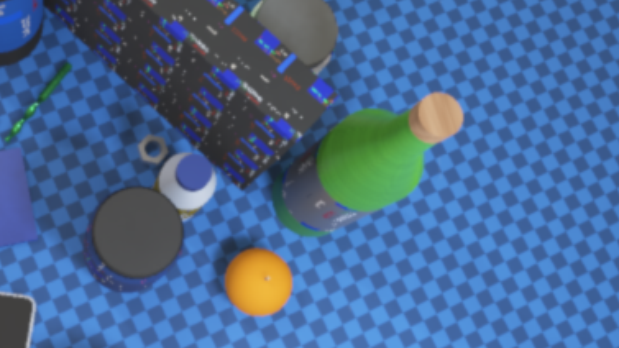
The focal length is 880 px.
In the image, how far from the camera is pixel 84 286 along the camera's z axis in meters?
0.796

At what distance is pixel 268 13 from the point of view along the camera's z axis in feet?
2.554

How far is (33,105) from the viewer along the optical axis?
80.9cm

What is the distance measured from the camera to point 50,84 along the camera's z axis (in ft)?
2.682

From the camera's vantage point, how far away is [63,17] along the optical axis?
32.44 inches

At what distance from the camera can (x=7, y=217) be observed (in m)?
0.782

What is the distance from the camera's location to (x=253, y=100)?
26.42 inches
